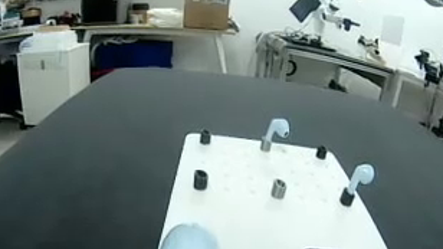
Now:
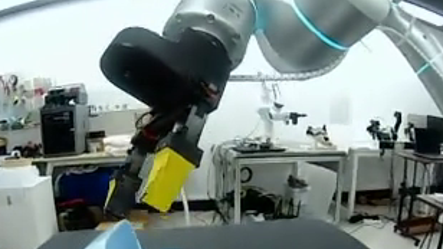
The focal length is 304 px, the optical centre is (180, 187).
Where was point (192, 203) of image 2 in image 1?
hidden
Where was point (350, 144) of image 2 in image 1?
[397, 66]
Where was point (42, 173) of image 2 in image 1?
[79, 39]
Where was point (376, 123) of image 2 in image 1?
[425, 54]
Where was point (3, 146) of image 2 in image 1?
[37, 16]
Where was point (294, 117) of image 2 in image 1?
[347, 23]
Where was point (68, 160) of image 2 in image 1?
[108, 29]
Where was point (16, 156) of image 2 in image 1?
[51, 24]
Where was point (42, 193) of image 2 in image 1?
[79, 58]
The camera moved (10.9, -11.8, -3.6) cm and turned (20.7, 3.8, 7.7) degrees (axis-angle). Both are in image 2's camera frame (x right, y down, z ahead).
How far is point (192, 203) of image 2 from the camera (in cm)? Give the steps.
Match in image 1: hidden, so can't triangulate
Depth ≈ 325.7 cm
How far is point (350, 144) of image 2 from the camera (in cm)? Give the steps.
Match in image 1: (397, 66)
Lens distortion: too large to triangulate
Depth ≈ 256.9 cm
